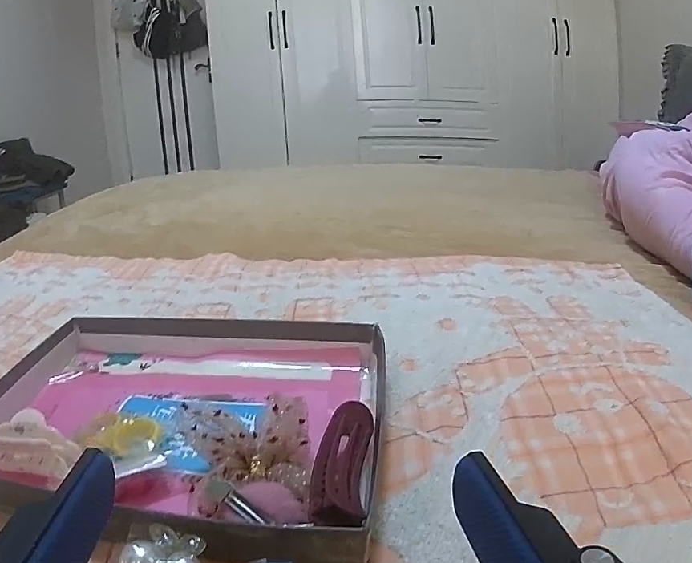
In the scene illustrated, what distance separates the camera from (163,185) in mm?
1478

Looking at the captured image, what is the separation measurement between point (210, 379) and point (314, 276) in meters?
0.244

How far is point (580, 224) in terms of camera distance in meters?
0.948

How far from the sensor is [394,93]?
2552 mm

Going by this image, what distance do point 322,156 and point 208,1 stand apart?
1.132 metres

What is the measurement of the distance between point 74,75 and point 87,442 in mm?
3206

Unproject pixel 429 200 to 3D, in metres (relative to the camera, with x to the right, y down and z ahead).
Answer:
(0.195, -0.187, 1.125)

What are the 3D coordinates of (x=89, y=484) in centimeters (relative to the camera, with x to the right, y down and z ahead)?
(-5.3, 4.2, 8.7)

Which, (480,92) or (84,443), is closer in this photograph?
(84,443)

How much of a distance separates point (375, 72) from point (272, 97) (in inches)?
22.94

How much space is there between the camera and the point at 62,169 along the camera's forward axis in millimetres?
2149

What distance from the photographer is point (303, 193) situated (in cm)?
123.1

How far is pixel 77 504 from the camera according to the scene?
79 mm

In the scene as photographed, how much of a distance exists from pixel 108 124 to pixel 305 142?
1.580 meters

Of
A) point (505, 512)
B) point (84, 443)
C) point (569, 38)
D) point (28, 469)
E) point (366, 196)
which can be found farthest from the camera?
point (569, 38)

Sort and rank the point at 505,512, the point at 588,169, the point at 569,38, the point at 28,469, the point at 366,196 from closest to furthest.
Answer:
the point at 505,512
the point at 28,469
the point at 366,196
the point at 569,38
the point at 588,169

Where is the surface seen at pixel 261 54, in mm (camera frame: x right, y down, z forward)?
(-434, -1264, 2502)

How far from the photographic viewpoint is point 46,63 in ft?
7.748

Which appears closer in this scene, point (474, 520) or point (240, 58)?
point (474, 520)

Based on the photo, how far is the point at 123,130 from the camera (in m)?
3.162

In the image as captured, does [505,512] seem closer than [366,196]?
Yes

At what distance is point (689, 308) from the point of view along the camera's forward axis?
55.4 centimetres

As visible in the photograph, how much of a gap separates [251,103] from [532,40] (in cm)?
163.1
